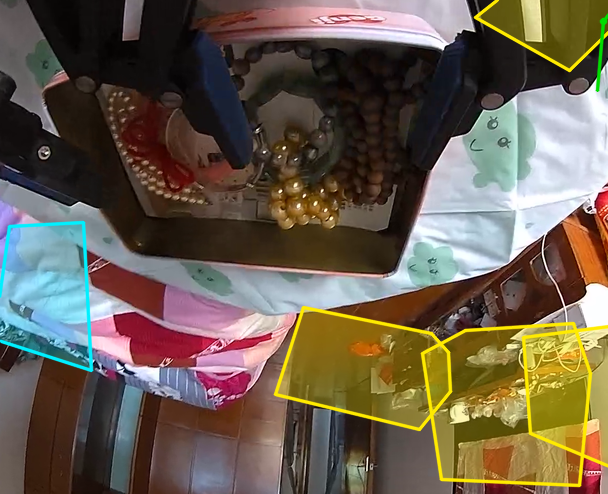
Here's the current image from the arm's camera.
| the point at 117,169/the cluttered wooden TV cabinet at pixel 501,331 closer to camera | The point at 117,169. |
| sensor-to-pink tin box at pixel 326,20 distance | 0.097 m. |
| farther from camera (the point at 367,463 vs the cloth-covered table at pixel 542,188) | The point at 367,463. |
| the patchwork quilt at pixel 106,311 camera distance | 0.613 m. |
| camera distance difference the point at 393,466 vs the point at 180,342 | 1.442 m. |
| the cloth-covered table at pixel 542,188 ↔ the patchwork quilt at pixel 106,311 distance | 0.784 m. |
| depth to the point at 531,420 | 0.963 m. |
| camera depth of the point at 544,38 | 0.052 m. |
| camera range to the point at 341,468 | 3.120 m. |
